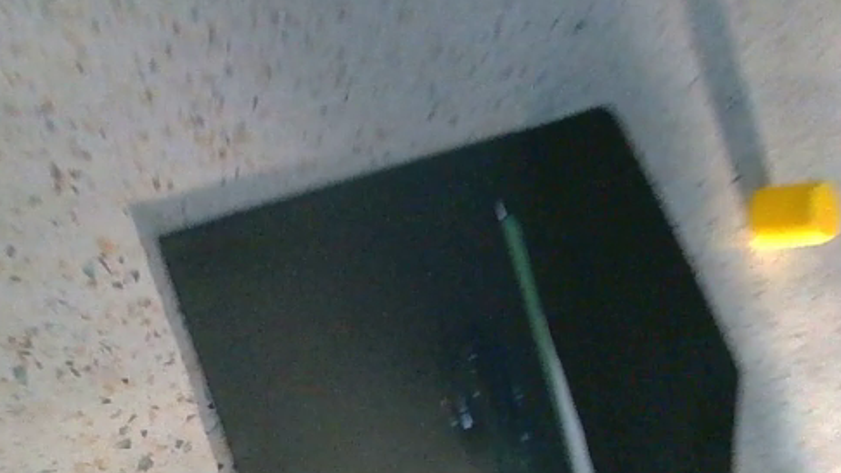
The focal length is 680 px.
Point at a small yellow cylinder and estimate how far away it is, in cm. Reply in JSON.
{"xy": [793, 213], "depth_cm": 27.1}
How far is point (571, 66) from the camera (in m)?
0.233
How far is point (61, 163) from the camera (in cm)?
15.4
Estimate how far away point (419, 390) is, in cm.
20.0
